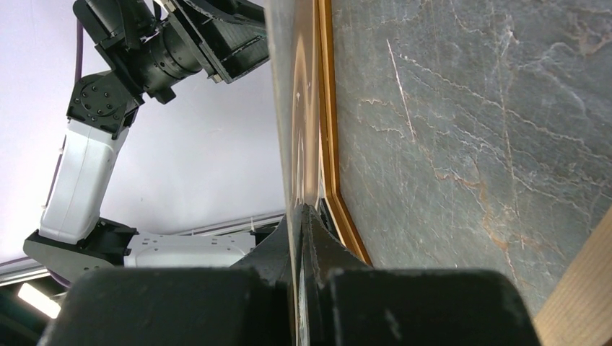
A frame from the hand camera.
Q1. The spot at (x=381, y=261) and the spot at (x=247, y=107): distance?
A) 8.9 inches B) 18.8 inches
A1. B)

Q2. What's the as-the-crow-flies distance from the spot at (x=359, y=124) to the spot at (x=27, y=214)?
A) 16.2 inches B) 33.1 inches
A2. B)

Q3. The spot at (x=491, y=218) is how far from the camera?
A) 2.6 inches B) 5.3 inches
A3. B)

